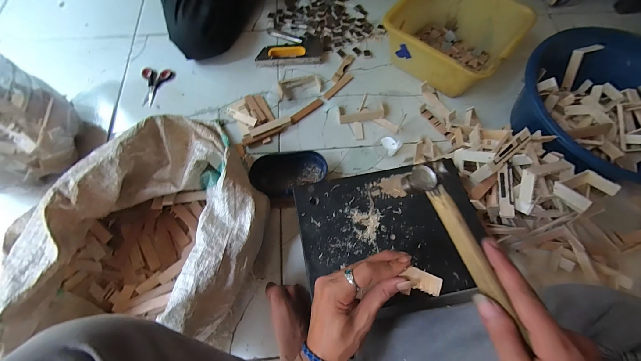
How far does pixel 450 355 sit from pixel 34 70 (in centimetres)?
92.6

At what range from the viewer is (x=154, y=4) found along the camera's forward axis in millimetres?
740

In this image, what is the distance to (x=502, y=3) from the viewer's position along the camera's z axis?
62.8cm

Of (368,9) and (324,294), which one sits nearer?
(324,294)

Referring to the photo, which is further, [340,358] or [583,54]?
[583,54]

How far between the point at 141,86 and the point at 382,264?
712 millimetres

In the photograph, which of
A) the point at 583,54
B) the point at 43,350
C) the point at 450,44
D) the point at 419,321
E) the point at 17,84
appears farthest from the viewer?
the point at 450,44

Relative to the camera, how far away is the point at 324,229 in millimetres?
420

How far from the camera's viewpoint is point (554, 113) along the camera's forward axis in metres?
0.567

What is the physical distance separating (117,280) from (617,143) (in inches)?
39.72

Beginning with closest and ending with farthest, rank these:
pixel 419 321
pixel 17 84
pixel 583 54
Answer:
pixel 419 321
pixel 17 84
pixel 583 54

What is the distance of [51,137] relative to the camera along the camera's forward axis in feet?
1.763

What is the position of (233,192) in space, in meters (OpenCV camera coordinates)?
(-0.144, 0.019, 0.447)

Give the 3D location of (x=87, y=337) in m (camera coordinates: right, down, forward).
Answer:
(-0.205, 0.138, 0.239)

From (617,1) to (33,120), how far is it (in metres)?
1.442

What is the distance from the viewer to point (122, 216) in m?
0.537

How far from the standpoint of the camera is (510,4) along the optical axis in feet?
2.035

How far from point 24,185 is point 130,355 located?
0.517 metres

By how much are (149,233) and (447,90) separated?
2.348 feet

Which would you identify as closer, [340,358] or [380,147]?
[340,358]

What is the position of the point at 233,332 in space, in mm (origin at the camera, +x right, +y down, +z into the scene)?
(-155, 269, 483)

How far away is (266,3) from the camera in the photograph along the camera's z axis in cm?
77.4

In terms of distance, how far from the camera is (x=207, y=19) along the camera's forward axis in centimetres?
63.3
